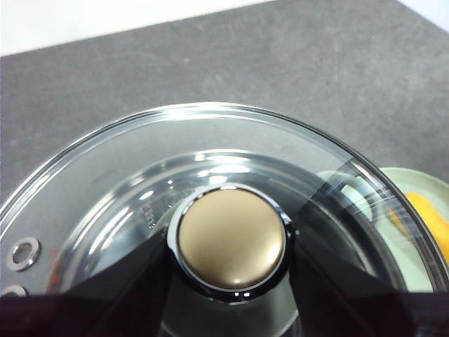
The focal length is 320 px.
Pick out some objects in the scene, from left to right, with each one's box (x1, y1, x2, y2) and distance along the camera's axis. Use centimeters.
metal ring: [7, 237, 41, 272]; 14.6 cm
metal ring: [167, 183, 291, 300]; 11.2 cm
light green plate: [381, 167, 449, 221]; 42.9 cm
yellow object: [406, 192, 449, 263]; 36.9 cm

